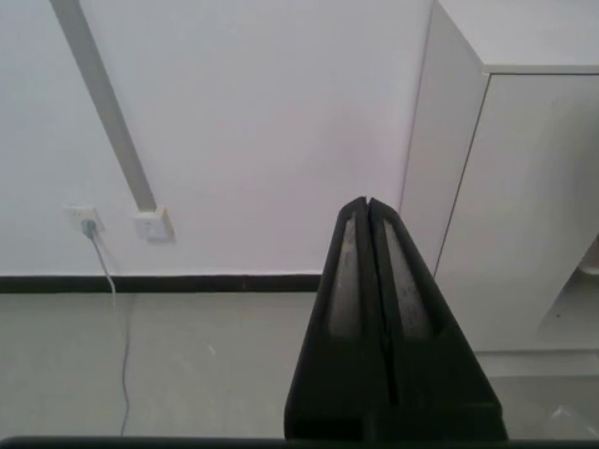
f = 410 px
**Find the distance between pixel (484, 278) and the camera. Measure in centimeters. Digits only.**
66.6

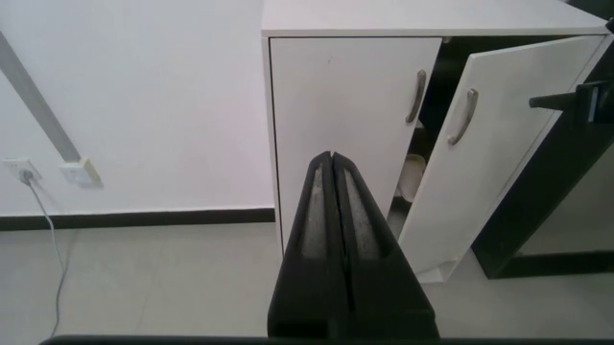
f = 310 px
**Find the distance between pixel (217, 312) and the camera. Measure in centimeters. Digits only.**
91.6

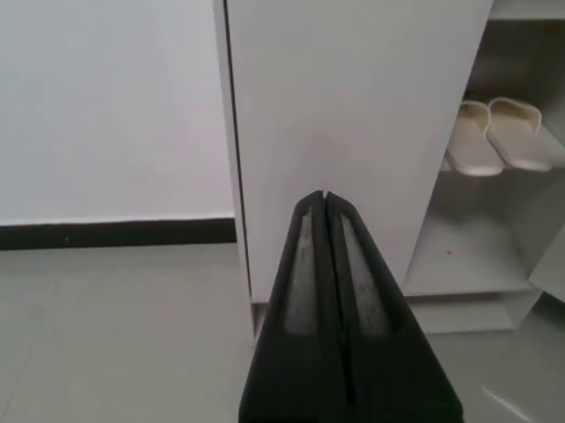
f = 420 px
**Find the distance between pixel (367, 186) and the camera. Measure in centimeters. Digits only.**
51.8

